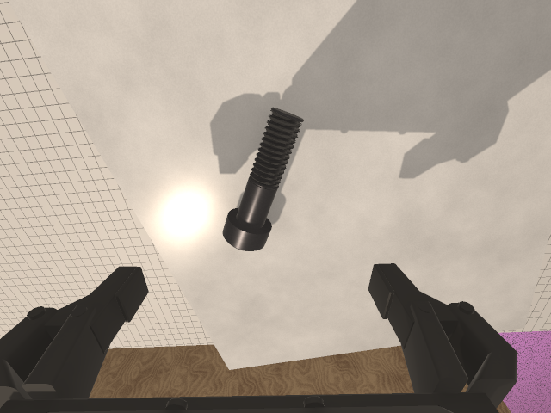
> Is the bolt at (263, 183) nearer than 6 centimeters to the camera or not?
No
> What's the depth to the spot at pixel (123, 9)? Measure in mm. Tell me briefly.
The camera sees the spot at pixel (123, 9) at a depth of 123 millimeters.
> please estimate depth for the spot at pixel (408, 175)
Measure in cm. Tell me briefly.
The range from the camera to the spot at pixel (408, 175) is 16 centimeters.
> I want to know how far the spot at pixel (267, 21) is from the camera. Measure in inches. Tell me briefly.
Relative to the camera, the spot at pixel (267, 21) sits at a depth of 5 inches.
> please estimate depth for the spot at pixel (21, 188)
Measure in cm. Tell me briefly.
The estimated depth of the spot at pixel (21, 188) from the camera is 17 centimeters.
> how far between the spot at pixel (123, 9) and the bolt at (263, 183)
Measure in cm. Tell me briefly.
The estimated distance from the bolt at (263, 183) to the spot at pixel (123, 9) is 12 centimeters.
